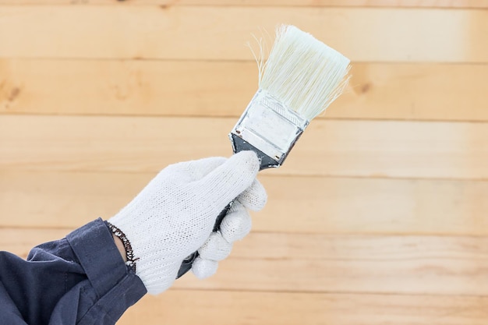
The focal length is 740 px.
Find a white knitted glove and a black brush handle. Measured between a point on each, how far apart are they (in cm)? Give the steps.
White knitted glove: at (189, 217), depth ≈ 66.6 cm
Black brush handle: at (263, 165), depth ≈ 67.2 cm
Difference in the image plane ≈ 8.1 cm
Depth difference = 67.2 - 66.6 = 0.6 cm
Total distance = √(difference in the image plane² + depth difference²) = √(8.1² + 0.6²) = 8.1 cm
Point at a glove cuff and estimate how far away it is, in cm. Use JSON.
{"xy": [125, 245], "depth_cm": 65.3}
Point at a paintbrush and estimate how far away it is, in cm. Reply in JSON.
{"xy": [285, 100], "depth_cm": 66.7}
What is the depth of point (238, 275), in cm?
88.1
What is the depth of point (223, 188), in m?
0.669
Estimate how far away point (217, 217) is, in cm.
69.2
